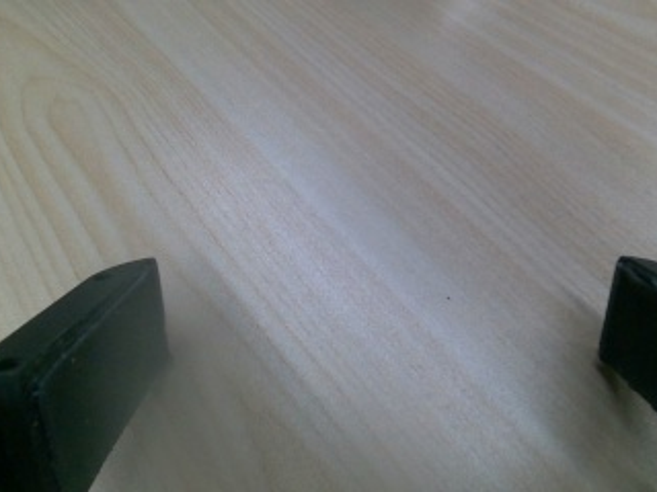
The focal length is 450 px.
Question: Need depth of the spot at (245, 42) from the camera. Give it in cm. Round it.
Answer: 14

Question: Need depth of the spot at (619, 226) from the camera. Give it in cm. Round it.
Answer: 11

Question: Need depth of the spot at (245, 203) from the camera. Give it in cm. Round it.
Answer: 11

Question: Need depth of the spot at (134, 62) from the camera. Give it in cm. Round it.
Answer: 14

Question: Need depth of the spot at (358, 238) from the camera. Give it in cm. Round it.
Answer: 11

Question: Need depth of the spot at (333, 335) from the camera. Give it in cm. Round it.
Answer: 10

